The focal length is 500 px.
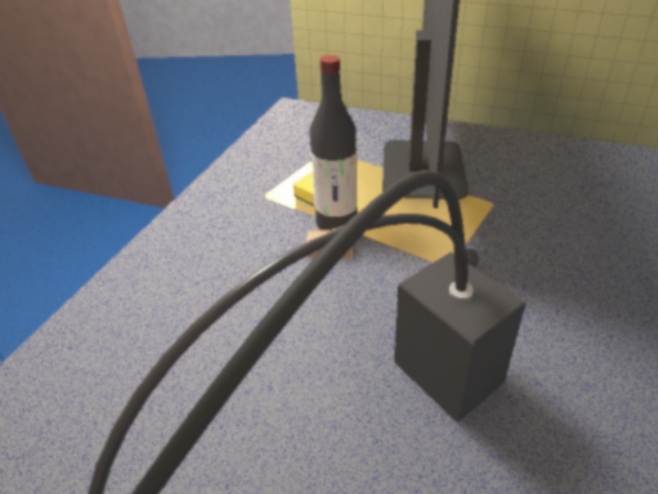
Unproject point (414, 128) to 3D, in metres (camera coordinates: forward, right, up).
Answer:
(0.951, 0.168, 0.230)

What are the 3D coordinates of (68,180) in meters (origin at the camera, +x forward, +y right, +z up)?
(2.596, -1.270, 0.336)

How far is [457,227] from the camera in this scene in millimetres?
523

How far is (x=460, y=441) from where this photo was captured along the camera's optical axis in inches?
23.32

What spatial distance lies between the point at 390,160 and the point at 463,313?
57.3cm

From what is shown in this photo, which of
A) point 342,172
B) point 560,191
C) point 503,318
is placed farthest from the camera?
point 560,191

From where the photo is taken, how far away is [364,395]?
2.124 feet

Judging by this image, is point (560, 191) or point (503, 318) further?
point (560, 191)

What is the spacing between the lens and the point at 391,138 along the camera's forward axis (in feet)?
3.769

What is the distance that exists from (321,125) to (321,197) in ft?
0.429

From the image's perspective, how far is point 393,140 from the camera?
112.0 centimetres

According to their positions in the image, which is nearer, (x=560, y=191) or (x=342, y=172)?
(x=342, y=172)

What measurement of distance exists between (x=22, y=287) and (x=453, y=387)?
2.036 m

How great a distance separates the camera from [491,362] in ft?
1.887

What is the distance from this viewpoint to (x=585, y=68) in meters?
1.137

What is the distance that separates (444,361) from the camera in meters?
0.572

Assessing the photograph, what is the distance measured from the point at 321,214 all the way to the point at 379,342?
0.266 meters
